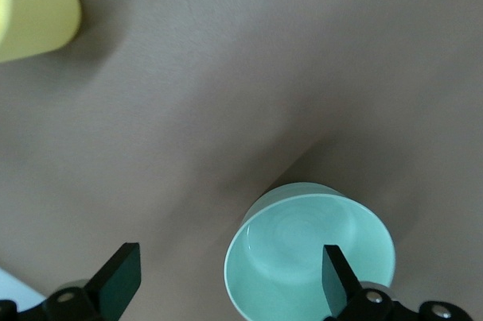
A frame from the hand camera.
Tell me how far the end effector's fingertips are from the cup located at (37, 1). Report lengths in cm. Tell me briefly.

Right now, the cup located at (37, 1) is 15.8cm from the gripper tips.

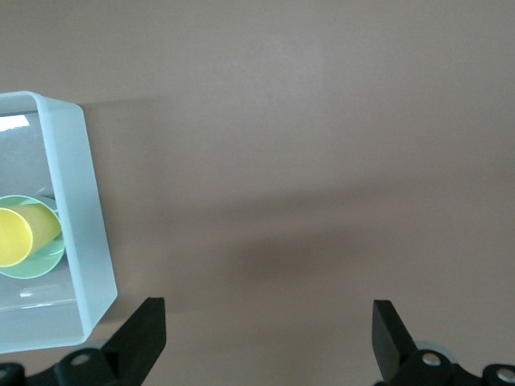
Tell me how far the end effector's fingertips are from the cup located at (29, 226). Report lengths in cm. Tell me briefly.

Right now, the cup located at (29, 226) is 43.6cm from the gripper tips.

